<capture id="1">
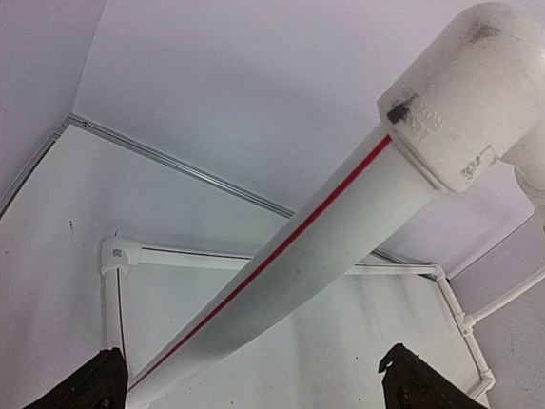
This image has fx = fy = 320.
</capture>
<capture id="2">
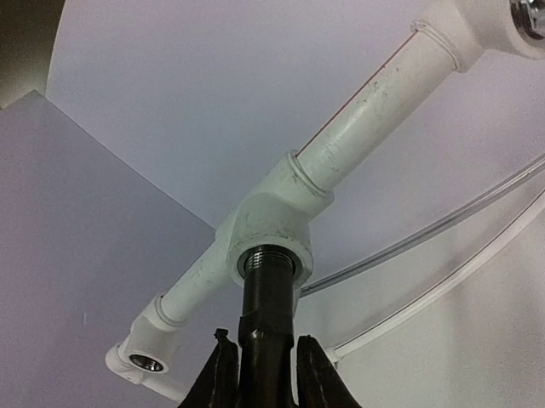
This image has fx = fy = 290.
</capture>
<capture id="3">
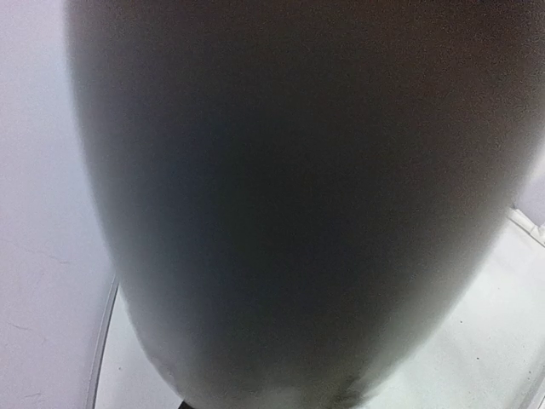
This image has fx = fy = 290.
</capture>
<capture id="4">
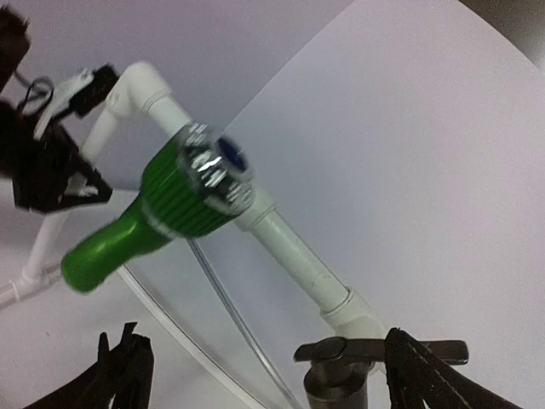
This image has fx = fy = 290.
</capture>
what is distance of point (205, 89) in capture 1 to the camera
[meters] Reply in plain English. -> Roughly 0.511 m from the viewpoint.
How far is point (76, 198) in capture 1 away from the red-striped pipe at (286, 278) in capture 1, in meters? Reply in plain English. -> Looks like 0.417 m.
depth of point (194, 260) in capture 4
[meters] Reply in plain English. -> 0.722 m, roughly.
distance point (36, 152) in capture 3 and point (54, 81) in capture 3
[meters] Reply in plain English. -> My estimate is 0.096 m.
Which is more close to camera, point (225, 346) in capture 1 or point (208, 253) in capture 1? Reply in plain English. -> Going with point (225, 346) in capture 1.
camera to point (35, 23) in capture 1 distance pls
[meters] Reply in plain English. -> It's 0.236 m away.
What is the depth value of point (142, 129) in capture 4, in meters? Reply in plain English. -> Maybe 0.604 m.
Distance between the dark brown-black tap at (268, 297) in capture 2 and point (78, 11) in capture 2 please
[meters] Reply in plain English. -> Somewhere around 0.687 m.
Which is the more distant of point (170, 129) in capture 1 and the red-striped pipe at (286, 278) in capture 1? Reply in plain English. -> Point (170, 129) in capture 1 is the more distant one.
